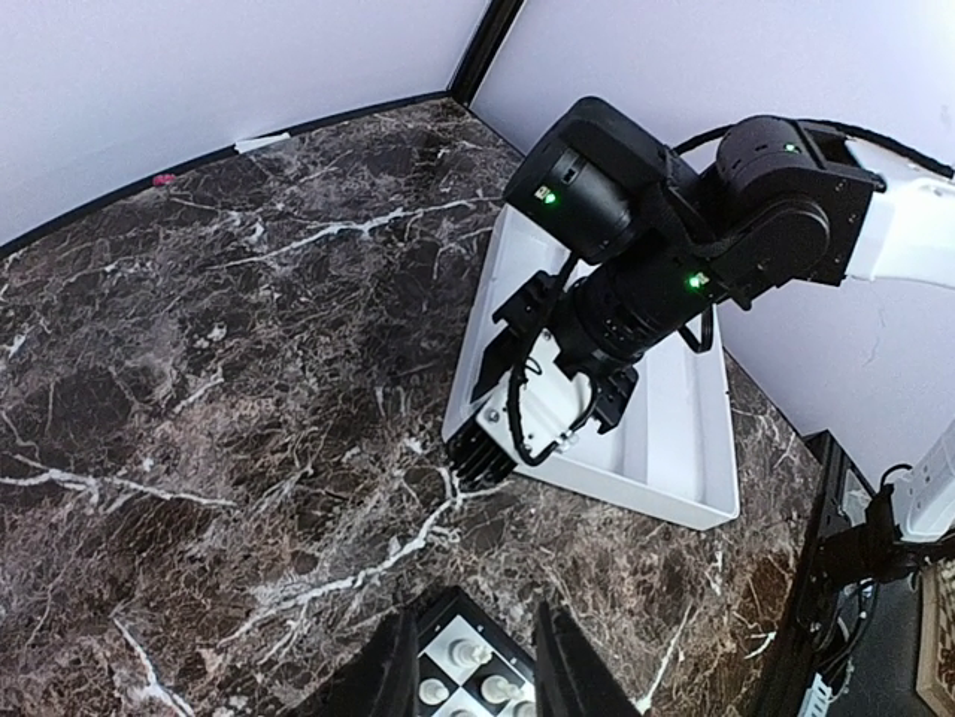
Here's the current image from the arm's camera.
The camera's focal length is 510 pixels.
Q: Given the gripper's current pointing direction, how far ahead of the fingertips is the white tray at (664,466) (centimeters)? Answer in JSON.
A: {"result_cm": 29.4}
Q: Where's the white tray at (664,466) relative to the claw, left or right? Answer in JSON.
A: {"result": "right"}
